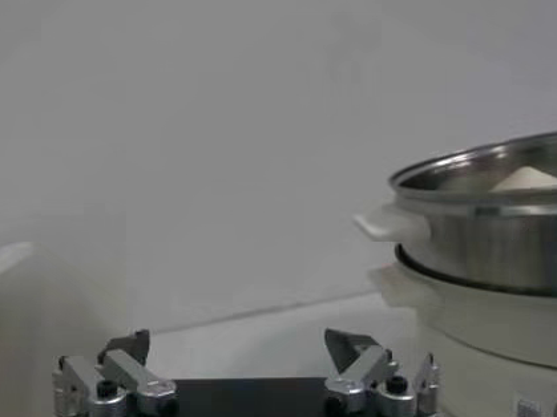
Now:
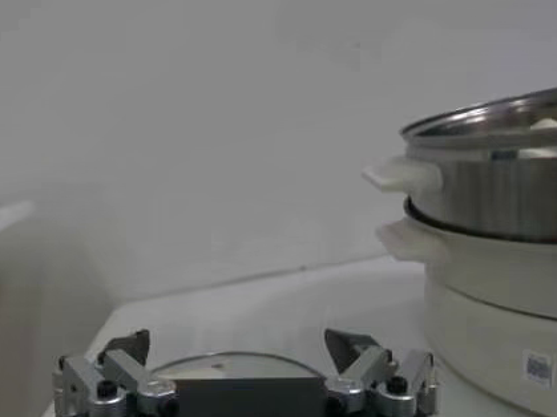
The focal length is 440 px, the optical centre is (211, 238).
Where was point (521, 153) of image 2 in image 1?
[503, 210]
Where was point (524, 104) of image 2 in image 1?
[504, 150]
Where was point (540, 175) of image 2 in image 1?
[521, 232]
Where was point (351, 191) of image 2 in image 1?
[344, 229]
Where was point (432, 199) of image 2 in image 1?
[421, 248]
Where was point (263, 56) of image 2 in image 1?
[257, 100]
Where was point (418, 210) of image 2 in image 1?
[408, 256]
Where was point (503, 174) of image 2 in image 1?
[486, 229]
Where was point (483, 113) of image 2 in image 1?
[466, 159]
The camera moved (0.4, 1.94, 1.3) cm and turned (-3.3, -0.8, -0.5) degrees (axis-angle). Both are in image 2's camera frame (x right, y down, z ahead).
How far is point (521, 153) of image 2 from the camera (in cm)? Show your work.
In image 1: (503, 210)
Lens distortion: small
Corrected for the turn = (503, 210) rotated by (3.3, 0.8, 0.5) degrees = (514, 187)
Shift in y = 187 - 153 = 34 px
Pixels from centre = 187 - 238 = -51 px
Depth = (focal length * move down - pixels from centre * move ahead) / shift = (440 * 1.94 - (-51) * 1.3) / 34 = (853.6 - (-66.3)) / 34 = 919.9 / 34 = 27.1 cm
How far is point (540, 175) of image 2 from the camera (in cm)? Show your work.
In image 1: (521, 232)
Lens distortion: small
Corrected for the turn = (521, 232) rotated by (3.3, 0.8, 0.5) degrees = (531, 209)
Shift in y = 209 - 175 = 34 px
Pixels from centre = 209 - 238 = -29 px
Depth = (focal length * move down - pixels from centre * move ahead) / shift = (440 * 1.94 - (-29) * 1.3) / 34 = (853.6 - (-37.7)) / 34 = 891.3 / 34 = 26.2 cm
